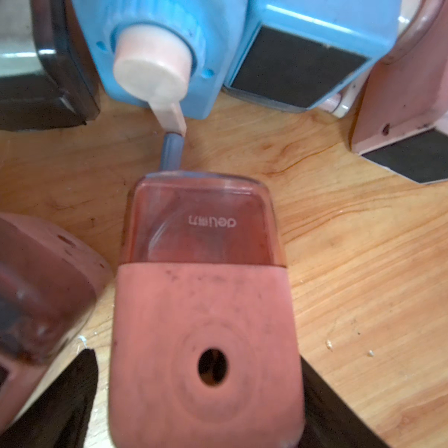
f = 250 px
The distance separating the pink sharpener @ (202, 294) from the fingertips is 4 cm.
